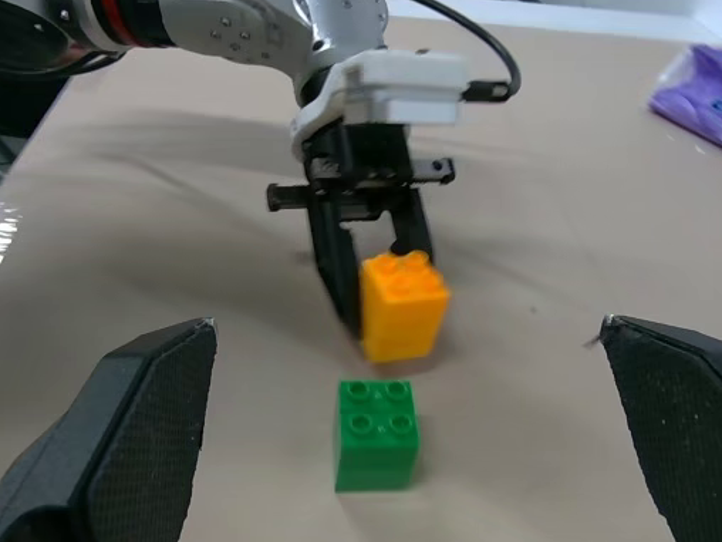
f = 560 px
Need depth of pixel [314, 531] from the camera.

22.3 cm.

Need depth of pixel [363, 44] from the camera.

28.8 cm.

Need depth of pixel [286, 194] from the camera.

31.2 cm.

